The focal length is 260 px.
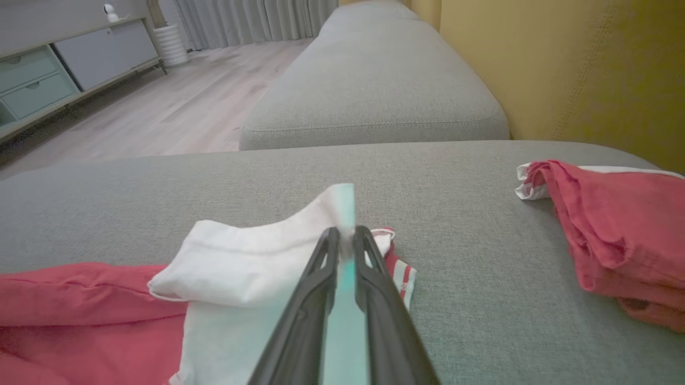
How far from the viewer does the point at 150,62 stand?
230.9cm

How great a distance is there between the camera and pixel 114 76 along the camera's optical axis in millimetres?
1980

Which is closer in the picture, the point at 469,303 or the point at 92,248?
the point at 469,303

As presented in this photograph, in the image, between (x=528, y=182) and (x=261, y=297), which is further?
(x=528, y=182)

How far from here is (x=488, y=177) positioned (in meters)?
0.276

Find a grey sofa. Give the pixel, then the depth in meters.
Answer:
(375, 80), 0.573 meters

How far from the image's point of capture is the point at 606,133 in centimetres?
40.8

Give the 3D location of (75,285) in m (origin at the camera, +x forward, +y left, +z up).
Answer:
(0.171, 0.182, -0.048)

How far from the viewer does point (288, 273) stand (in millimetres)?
128

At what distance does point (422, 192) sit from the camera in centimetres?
26.2

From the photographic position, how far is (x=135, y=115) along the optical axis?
1.723 meters

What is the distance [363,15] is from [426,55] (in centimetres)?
98.8

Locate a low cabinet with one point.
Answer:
(65, 70)

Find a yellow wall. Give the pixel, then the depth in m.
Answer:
(562, 64), 0.398 m

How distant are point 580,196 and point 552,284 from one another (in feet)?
0.211

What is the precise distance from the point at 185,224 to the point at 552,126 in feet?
1.879

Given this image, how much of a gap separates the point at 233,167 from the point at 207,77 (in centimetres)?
241.1

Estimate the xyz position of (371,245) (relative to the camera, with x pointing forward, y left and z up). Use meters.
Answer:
(0.089, -0.010, -0.011)

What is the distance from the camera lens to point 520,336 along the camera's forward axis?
0.516 feet

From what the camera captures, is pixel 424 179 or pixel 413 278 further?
pixel 424 179
